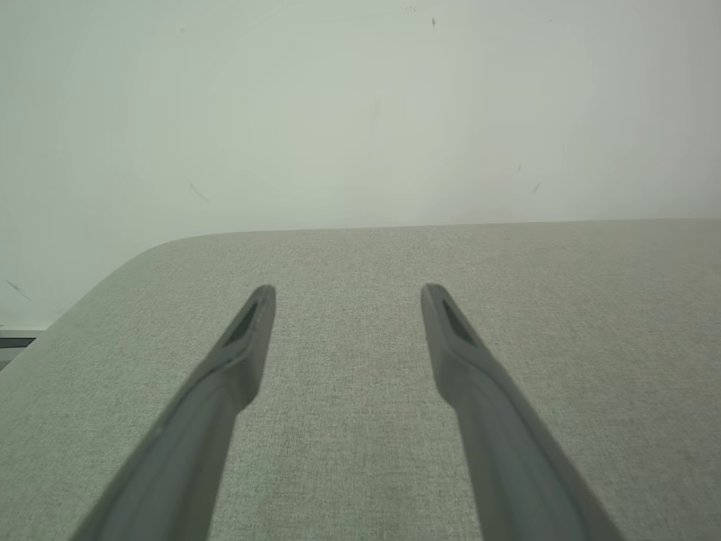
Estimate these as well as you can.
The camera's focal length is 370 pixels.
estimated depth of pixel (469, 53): 21.6 inches
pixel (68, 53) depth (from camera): 21.5 inches
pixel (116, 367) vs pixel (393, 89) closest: pixel (116, 367)
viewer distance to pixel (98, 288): 15.8 inches
